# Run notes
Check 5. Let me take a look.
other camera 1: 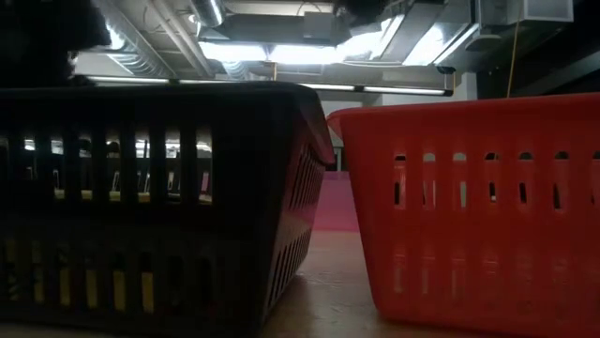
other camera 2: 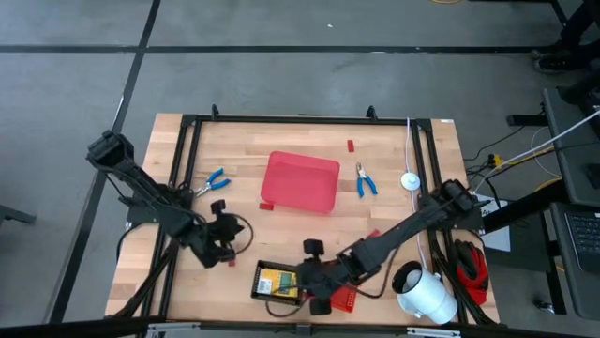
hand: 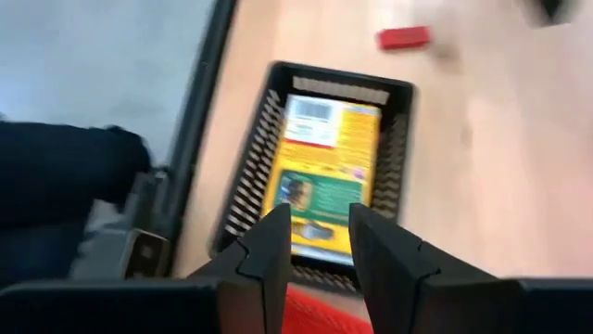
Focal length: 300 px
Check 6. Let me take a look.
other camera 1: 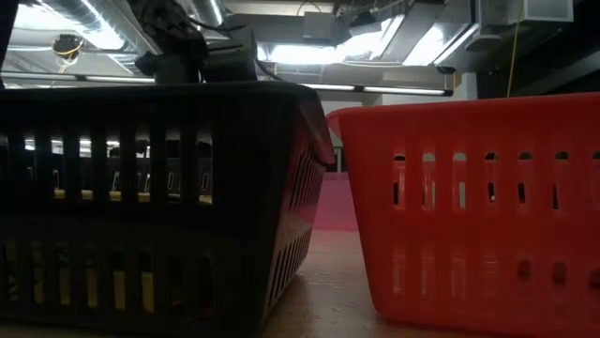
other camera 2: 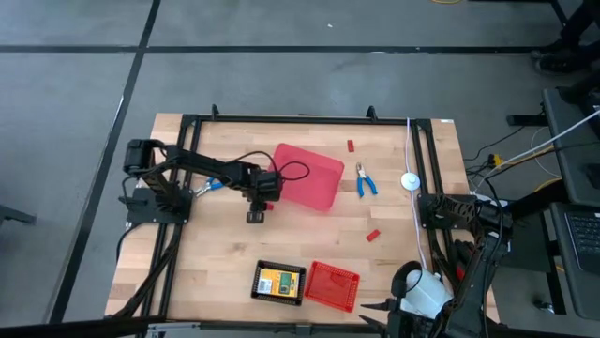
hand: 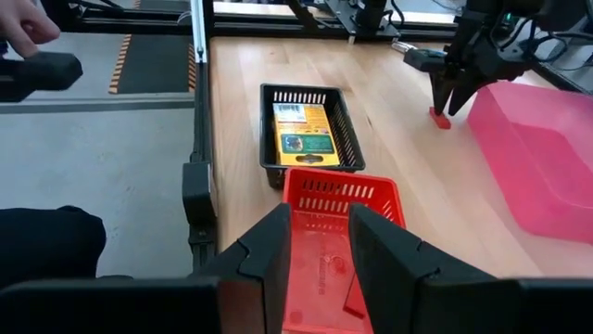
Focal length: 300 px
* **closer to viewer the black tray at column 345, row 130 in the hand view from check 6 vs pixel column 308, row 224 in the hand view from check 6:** pixel column 308, row 224 in the hand view from check 6
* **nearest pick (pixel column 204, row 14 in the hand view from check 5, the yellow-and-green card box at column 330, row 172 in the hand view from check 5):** yellow-and-green card box at column 330, row 172 in the hand view from check 5
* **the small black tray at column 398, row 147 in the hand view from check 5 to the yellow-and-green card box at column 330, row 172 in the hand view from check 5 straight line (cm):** 5.2
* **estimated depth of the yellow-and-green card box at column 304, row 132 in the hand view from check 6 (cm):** 38.0
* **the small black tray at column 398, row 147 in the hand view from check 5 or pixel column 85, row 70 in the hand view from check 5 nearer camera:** small black tray at column 398, row 147 in the hand view from check 5
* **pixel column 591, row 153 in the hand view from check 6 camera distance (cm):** 46.3
